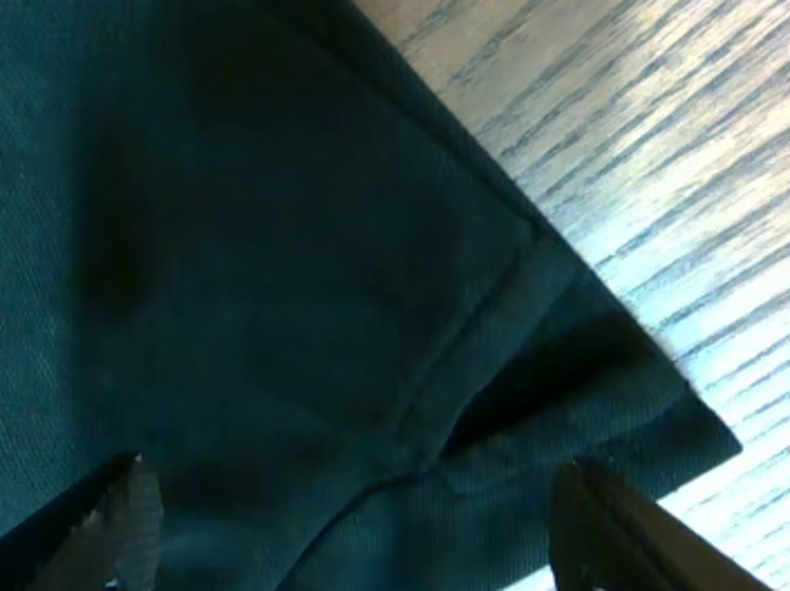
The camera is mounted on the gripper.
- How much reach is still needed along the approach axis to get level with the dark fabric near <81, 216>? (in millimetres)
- I'd say 34 millimetres.
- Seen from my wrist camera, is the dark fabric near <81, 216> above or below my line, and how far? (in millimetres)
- Shift 25 millimetres up to line up.
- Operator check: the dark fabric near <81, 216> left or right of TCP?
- The dark fabric near <81, 216>? left.
